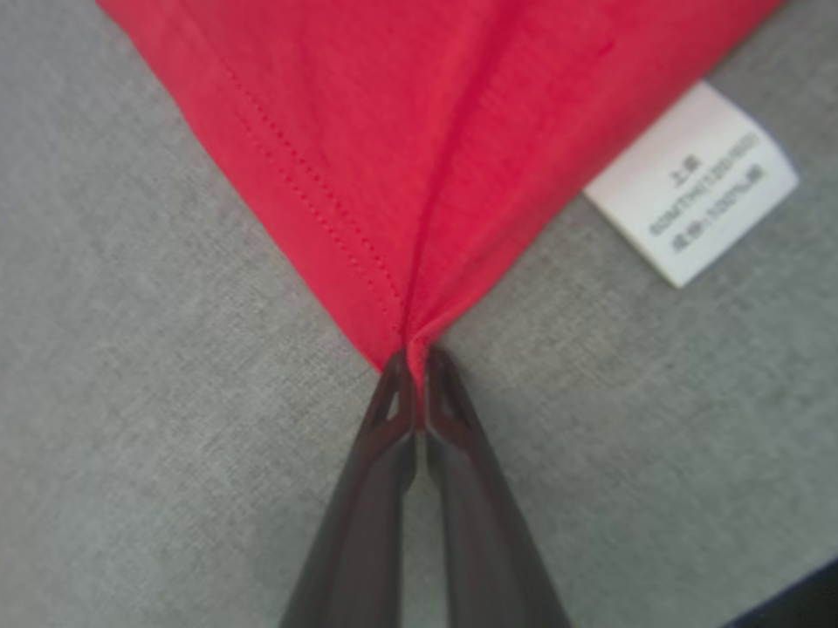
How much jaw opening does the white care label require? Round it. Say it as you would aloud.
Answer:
One inch
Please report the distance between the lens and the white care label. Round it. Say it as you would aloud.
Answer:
Three inches
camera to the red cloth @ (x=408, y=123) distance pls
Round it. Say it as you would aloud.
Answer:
Three inches
